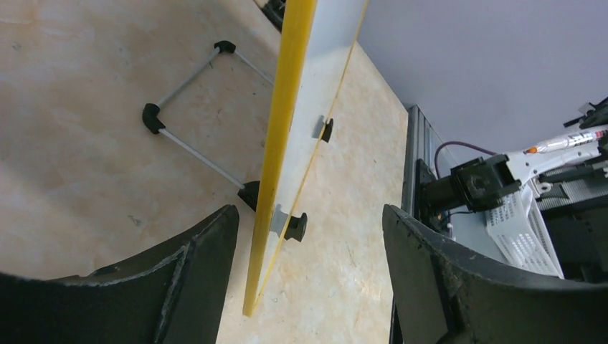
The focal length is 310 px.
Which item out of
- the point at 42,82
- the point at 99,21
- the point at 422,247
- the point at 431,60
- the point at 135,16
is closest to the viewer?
the point at 422,247

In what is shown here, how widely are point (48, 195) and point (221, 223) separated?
133 millimetres

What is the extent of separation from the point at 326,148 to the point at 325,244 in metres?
0.135

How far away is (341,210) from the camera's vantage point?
0.396 meters

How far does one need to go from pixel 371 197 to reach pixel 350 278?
0.478ft

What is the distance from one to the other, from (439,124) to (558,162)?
338 mm

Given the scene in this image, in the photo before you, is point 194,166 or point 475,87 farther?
point 475,87

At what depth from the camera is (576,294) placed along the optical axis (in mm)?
42

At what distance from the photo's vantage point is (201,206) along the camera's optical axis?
25.1cm

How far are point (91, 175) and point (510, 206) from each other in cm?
92.5

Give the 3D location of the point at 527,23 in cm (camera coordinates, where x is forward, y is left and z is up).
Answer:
(62.4, -44.5, 30.4)

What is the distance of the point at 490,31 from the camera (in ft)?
2.136

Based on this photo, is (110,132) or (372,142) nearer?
(110,132)

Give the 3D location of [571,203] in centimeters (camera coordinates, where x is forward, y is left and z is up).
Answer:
(419.6, -360.3, -42.7)

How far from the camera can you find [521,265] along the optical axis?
88.1 cm

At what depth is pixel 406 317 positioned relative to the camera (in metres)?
0.107

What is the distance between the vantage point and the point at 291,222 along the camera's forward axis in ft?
0.916

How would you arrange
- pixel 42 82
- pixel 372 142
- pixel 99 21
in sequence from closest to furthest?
1. pixel 42 82
2. pixel 99 21
3. pixel 372 142

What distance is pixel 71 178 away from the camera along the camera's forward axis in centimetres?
19.2

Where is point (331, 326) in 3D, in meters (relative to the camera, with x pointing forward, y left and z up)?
(0.309, -0.022, -0.155)

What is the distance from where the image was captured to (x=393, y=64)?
29.48 inches

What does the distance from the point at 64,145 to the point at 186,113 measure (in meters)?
0.098

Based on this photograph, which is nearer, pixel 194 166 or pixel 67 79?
pixel 67 79
